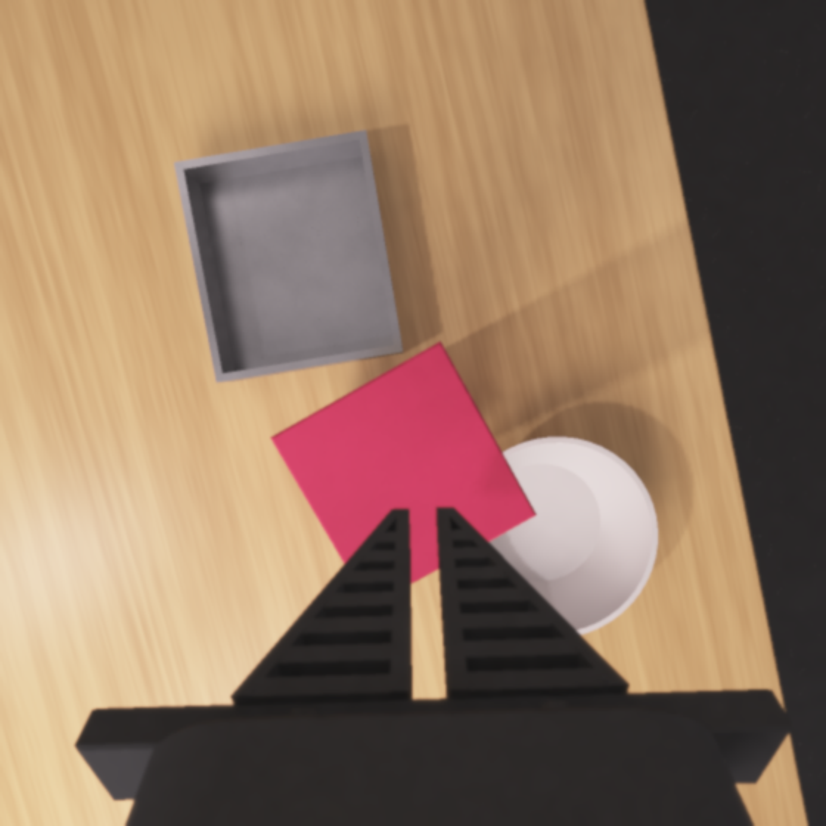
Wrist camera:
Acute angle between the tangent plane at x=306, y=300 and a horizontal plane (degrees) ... 0
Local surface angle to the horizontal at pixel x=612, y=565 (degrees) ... 59
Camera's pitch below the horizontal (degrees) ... 86
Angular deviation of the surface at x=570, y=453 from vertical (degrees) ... 28
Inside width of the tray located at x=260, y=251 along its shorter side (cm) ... 9
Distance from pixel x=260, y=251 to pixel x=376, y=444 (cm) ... 20
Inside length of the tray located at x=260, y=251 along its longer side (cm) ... 11
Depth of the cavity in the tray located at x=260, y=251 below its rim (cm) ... 2
